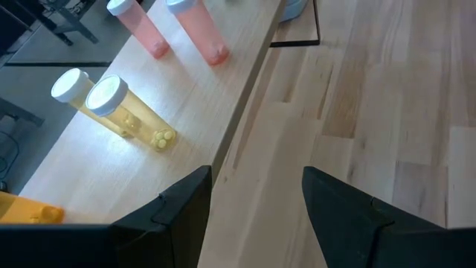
Were the white-capped pink bottle at (158,47) moved across to the gripper's other side, would it appear right of the gripper in the image? yes
Quick one, camera's view: which side of the white cap at (106,96) is closer to the gripper, right or left? right
To separate the white-capped pink bottle at (158,47) from the gripper, is it good advice to move the white-capped pink bottle at (158,47) toward the camera image's right? no
